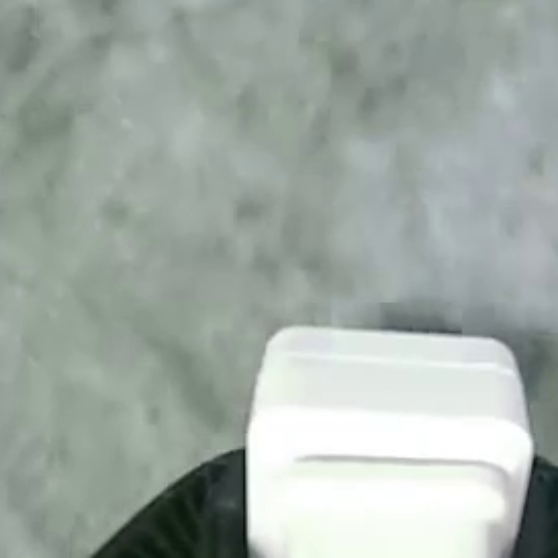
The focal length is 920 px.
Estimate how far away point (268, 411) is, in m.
0.109
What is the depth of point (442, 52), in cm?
11.4
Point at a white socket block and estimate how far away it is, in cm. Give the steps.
Pixel: (389, 438)
Edge pixels: (248, 524), (518, 524)
Size in pixels = 518 - 248 = 270 px
Real size ≈ 3.3 cm
Distance from the camera = focal length × real size / size in pixels = 920 × 3.3 / 270 = 11.2 cm
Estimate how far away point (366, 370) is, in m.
0.116
